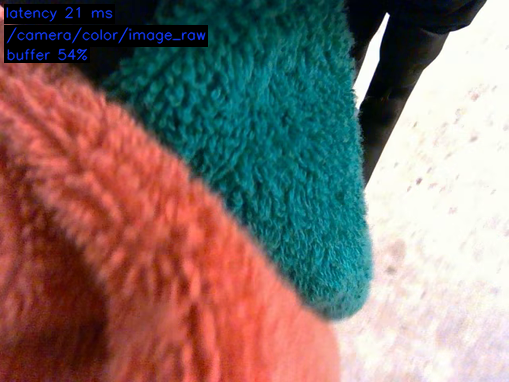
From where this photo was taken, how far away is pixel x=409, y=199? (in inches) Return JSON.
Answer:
{"estimate_in": 18.4}
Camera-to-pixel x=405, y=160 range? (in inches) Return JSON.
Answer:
{"estimate_in": 19.0}
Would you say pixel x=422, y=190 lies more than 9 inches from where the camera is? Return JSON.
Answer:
{"estimate": true}
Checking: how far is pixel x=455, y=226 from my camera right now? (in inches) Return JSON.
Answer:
{"estimate_in": 17.8}
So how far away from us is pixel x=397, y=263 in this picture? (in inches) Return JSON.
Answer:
{"estimate_in": 17.7}
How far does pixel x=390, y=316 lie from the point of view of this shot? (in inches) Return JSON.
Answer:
{"estimate_in": 17.1}
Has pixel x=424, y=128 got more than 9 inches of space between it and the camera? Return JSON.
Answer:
{"estimate": true}
